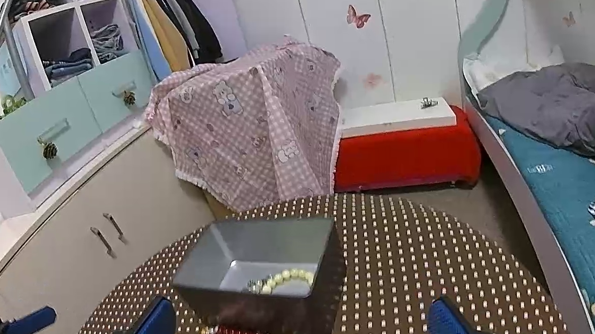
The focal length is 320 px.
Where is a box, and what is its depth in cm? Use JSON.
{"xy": [234, 253], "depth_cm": 36.0}
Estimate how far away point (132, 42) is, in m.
1.032
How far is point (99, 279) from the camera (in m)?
0.775
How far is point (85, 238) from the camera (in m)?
0.746
